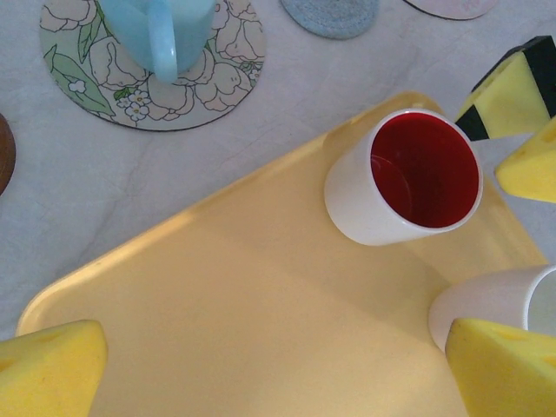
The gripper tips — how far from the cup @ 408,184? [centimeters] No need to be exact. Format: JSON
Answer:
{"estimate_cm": 24}
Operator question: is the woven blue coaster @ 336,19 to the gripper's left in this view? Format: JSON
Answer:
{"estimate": false}
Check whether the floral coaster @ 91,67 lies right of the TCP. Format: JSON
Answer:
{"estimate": false}
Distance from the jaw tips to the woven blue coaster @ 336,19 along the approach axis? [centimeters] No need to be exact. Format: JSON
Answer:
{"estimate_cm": 31}
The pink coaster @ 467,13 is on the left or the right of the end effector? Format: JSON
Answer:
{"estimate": "right"}
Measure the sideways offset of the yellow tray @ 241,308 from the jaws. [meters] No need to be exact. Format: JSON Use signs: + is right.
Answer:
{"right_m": -0.02}
